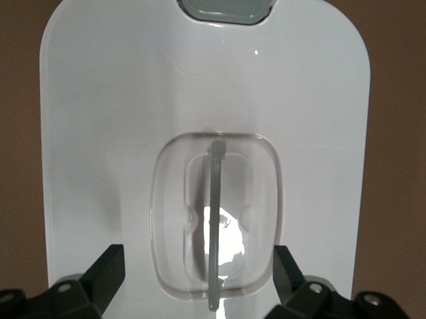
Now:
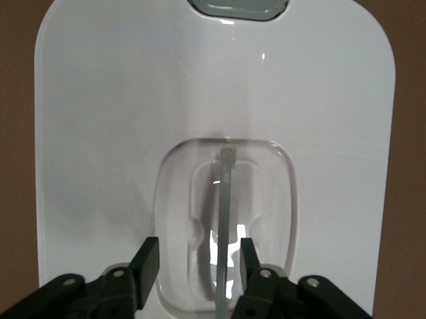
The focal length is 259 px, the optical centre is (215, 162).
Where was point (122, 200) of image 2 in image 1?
[122, 190]
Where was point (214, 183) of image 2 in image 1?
[206, 173]
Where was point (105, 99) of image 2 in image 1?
[105, 97]
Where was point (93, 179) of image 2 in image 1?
[95, 171]
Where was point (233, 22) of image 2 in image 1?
[222, 26]
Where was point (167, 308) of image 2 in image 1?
[165, 288]
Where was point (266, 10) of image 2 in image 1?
[251, 15]
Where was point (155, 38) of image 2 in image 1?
[151, 41]
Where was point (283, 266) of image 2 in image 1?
[270, 249]
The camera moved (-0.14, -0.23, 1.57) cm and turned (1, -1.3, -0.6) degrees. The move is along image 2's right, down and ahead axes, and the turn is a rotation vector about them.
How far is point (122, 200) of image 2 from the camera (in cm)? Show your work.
Match in image 1: (122, 190)
Lens distortion: small
Without the rotation = (122, 190) rotated by (-1, 1.3, 0.6) degrees = (128, 193)
Shift in y = 193 − 200 = -7 px, too small to triangulate
Depth ≈ 15.7 cm
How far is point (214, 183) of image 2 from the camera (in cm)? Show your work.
Match in image 1: (206, 173)
Lens distortion: small
Without the rotation = (206, 173) rotated by (-1, 1.3, 0.6) degrees = (212, 177)
Shift in y = 177 − 183 = -6 px, too small to triangulate
Depth ≈ 16.3 cm
